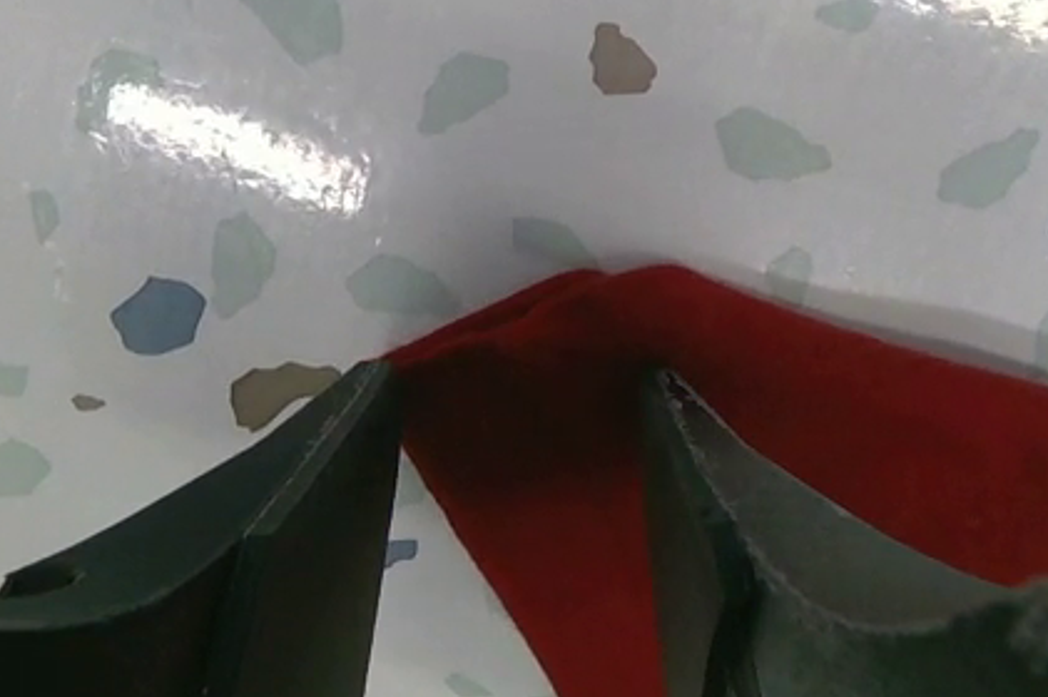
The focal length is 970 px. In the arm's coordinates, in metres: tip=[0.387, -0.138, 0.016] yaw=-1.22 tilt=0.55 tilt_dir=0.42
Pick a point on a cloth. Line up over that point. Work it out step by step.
Cloth: at (1009, 479)
Where the gripper would land: (516, 382)
Offset right in the image ≈ 0.078 m
Offset up in the image ≈ -0.015 m
Image right, in the arm's axes = (cos(yaw), sin(yaw)) = (cos(-1.22), sin(-1.22)) = (0.344, -0.939)
Image up, in the arm's axes = (-sin(yaw), cos(yaw)) = (0.939, 0.344)
Move = offset right × image right + offset up × image up = 0.078 × (0.344, -0.939) + (-0.015) × (0.939, 0.344) = (0.013, -0.078) m
New position = tip + move = (0.387, -0.138) + (0.013, -0.078) = (0.400, -0.216) m
Length of the move = √(0.013² + (-0.078)²) = 0.079 m
Lined up already (within 0.02 m)? 0.079 ≥ 0.02, so no
